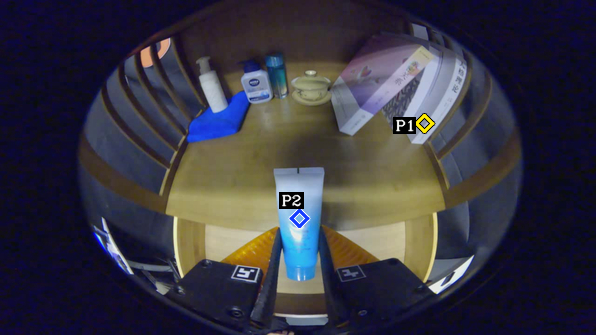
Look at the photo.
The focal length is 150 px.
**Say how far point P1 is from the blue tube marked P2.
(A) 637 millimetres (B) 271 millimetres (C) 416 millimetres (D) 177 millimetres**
(B) 271 millimetres

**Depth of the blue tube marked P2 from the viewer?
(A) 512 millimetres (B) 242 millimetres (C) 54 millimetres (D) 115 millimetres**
(D) 115 millimetres

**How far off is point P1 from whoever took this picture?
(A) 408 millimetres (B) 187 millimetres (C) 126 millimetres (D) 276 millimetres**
(B) 187 millimetres

